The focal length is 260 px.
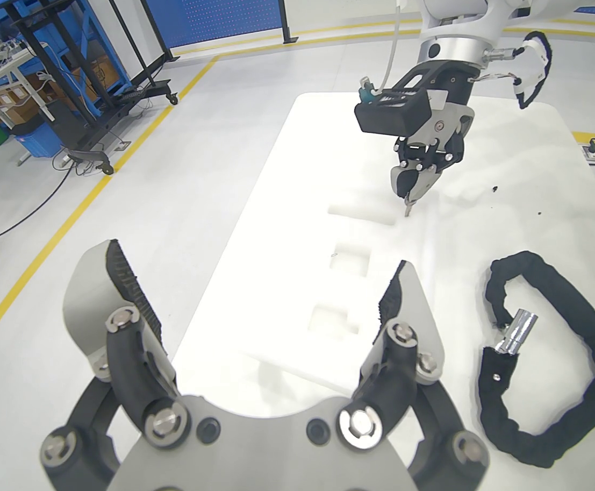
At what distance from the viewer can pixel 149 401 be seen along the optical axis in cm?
6.0

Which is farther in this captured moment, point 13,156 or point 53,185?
point 13,156

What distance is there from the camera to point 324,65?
2.214 m

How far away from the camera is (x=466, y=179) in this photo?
473mm

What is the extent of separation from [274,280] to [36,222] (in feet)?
6.788

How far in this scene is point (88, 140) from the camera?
5.554ft

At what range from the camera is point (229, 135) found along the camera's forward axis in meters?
1.761

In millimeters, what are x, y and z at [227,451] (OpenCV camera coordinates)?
(-15, 45, 53)

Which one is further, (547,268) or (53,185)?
(53,185)

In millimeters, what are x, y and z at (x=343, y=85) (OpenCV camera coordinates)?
(342, -1194, 1958)

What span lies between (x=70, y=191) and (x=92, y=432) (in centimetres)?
228.4

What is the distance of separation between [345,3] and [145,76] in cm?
222.3

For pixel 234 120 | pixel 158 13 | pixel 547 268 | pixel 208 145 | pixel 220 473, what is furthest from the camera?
pixel 158 13

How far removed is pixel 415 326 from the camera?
9.3cm

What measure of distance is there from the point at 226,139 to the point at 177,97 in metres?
0.978

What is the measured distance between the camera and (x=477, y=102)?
1.986ft

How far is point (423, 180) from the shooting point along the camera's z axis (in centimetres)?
34.6

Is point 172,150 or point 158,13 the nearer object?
point 172,150

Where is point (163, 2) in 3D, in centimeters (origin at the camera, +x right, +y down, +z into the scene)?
(-144.2, -266.5, 252.3)

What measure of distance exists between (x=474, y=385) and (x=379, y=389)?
29.7 centimetres

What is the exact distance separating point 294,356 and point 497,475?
0.227 meters

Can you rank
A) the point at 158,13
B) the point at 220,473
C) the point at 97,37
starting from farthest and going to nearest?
the point at 158,13 > the point at 97,37 > the point at 220,473

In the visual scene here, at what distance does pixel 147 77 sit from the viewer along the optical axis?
2668 mm
